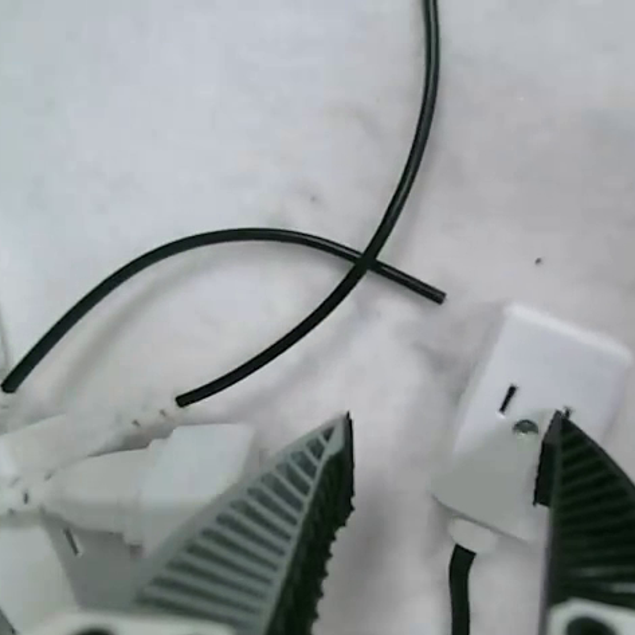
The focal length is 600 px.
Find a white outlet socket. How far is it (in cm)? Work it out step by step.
Location: (541, 365)
Endpoints: (486, 526), (575, 326)
Size in the image = √((575 − 486)² + (526 − 326)²) = 219 px
Actual size ≈ 4.8 cm
Distance from the camera = focal length × actual size / size in the image = 600 × 4.8 / 219 = 13.2 cm
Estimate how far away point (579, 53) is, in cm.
13.9
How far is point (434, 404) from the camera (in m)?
0.152
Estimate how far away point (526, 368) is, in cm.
13.1
